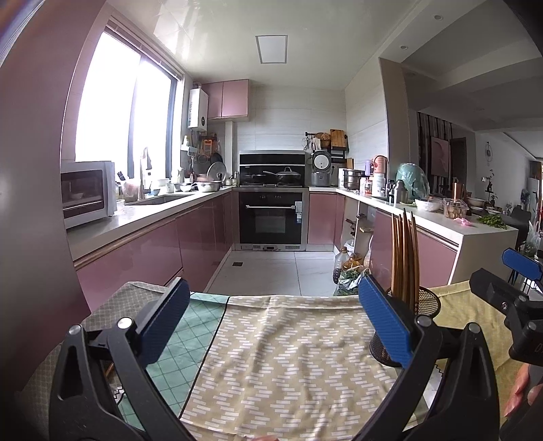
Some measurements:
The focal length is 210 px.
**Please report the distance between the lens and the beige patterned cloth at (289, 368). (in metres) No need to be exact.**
0.23 m

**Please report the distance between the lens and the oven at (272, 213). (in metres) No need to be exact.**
2.50 m

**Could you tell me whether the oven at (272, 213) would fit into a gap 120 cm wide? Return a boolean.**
True

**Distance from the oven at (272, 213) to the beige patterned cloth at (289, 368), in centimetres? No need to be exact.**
228 cm

